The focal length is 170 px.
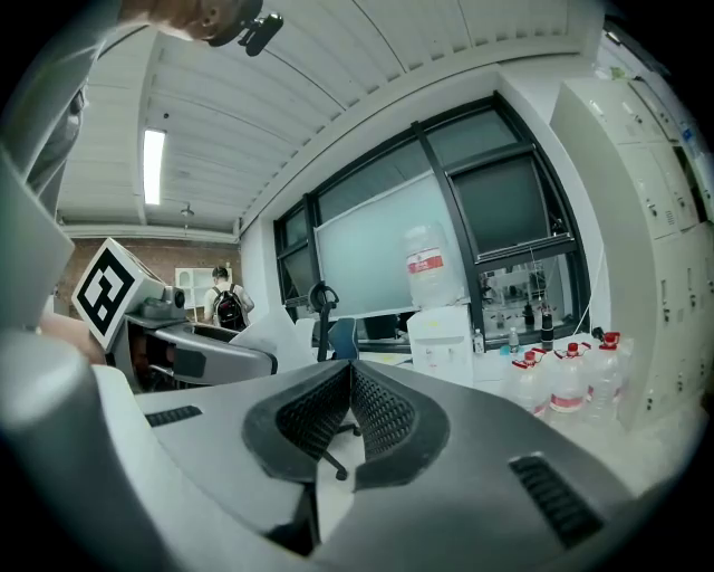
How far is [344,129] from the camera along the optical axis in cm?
141.7

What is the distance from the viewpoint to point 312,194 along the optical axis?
2.26 m

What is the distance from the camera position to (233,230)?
2851 millimetres

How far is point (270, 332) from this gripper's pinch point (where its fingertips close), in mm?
113

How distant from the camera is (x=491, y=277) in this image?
47.38 inches

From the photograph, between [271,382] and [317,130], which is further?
[317,130]

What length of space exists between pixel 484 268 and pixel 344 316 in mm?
1541

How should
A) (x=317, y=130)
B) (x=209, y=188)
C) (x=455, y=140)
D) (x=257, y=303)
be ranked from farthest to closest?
(x=257, y=303)
(x=209, y=188)
(x=317, y=130)
(x=455, y=140)

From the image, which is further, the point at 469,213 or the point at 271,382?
the point at 469,213

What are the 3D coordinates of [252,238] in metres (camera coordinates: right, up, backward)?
(-1.837, 0.793, -2.694)

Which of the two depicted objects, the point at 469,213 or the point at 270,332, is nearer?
the point at 270,332

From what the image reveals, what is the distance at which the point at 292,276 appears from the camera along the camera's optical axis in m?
2.59

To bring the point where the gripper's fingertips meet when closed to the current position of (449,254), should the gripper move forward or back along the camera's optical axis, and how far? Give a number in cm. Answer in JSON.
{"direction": "forward", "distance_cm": 70.5}

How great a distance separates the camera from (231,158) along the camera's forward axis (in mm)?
1494

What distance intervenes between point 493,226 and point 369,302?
1.37 metres

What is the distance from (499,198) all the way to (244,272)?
3.88 metres

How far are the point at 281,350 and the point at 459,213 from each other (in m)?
1.49

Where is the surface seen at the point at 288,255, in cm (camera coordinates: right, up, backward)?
(-107.3, 44.2, -257.5)

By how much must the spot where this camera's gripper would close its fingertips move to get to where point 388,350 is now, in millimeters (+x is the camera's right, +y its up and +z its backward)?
(353, -644, -1546)

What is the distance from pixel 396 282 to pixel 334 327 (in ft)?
2.52

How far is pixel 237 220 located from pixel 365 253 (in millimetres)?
2762

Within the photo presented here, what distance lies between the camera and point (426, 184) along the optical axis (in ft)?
4.53

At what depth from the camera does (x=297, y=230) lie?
100.64 inches

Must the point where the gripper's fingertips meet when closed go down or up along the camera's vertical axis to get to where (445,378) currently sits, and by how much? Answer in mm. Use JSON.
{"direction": "down", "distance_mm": 443}

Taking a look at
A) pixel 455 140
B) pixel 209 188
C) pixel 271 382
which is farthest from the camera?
pixel 209 188

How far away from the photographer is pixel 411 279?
894mm

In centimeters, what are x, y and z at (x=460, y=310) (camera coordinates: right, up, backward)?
(52.0, -13.5, -75.1)
